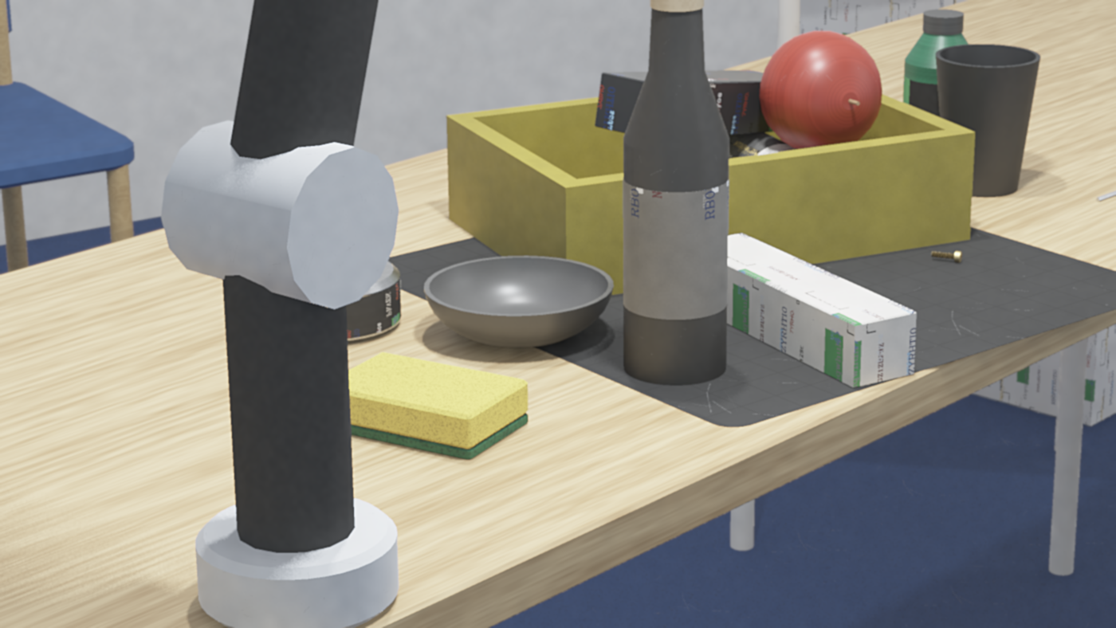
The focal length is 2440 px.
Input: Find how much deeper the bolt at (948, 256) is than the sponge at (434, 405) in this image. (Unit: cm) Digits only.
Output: 30
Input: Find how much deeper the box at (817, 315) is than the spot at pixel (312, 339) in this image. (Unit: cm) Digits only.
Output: 33
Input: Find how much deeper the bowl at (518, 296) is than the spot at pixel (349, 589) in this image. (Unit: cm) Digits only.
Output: 42
